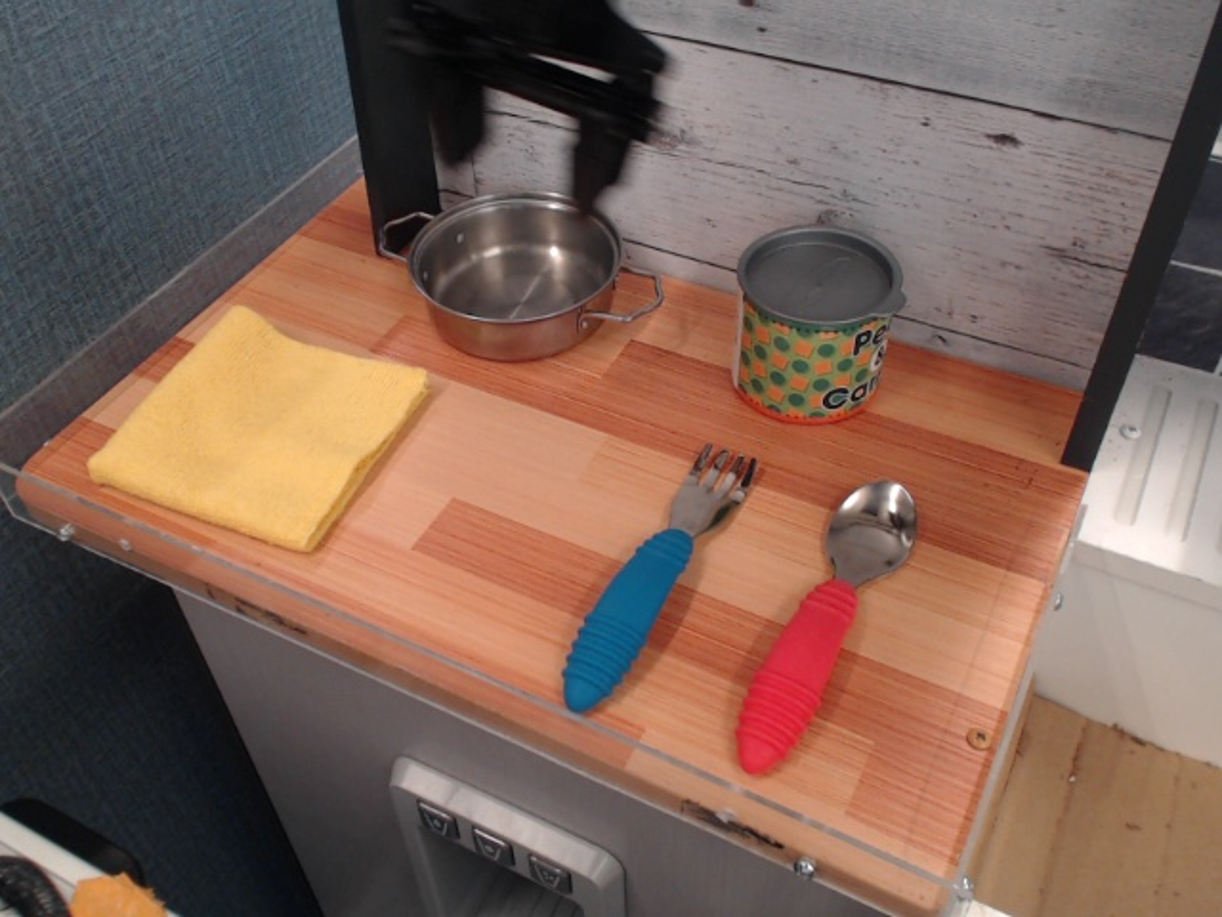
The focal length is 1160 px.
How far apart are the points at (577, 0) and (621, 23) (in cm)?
1.6
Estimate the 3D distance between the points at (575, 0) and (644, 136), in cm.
4.8
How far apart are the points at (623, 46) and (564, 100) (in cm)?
3.0
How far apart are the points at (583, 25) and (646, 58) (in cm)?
2.6
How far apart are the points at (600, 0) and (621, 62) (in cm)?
3.3
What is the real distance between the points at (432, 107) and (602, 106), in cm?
7.0
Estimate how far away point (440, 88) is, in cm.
39.8
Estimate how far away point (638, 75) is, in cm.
36.1
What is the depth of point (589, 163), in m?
0.387
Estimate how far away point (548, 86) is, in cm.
38.4
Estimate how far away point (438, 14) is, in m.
0.392
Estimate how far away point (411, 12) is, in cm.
39.4
